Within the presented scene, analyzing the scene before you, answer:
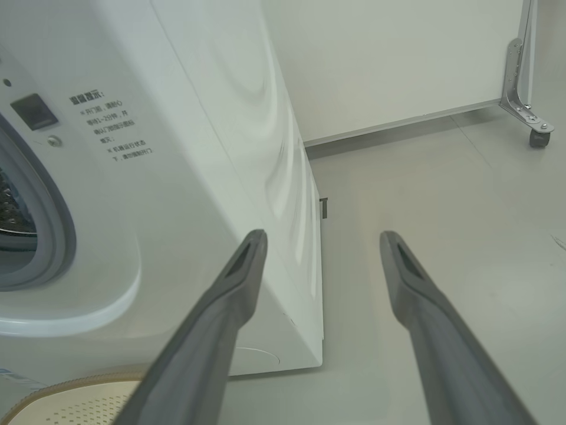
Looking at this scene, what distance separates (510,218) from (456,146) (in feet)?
0.898

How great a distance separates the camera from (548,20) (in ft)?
3.747

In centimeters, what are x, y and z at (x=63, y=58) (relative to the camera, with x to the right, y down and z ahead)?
(-11.1, -7.8, 15.2)

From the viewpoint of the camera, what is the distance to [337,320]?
0.485m

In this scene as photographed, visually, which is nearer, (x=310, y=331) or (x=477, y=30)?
(x=310, y=331)

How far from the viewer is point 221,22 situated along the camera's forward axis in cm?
27.8

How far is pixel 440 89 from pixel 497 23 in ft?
0.568

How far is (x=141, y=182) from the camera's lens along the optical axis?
0.202 m

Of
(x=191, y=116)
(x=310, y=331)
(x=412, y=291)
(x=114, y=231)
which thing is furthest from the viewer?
(x=310, y=331)

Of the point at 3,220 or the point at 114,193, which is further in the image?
the point at 3,220

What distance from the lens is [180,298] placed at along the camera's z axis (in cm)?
29.6

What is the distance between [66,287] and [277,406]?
1.028 feet

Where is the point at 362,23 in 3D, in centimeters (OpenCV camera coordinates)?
(16.9, -40.2, 59.8)

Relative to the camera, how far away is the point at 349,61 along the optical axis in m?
0.647

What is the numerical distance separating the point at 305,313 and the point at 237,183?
217 millimetres

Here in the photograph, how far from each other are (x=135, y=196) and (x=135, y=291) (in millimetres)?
126

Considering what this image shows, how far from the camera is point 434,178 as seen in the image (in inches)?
25.83

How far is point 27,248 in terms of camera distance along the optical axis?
1.168ft

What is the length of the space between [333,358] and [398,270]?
16.21 inches

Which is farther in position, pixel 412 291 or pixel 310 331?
pixel 310 331

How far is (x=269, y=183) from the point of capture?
1.100 feet

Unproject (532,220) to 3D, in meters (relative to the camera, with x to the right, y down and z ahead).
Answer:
(0.467, 0.015, 0.500)

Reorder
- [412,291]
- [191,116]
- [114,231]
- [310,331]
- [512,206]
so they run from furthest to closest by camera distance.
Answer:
[512,206]
[310,331]
[114,231]
[191,116]
[412,291]
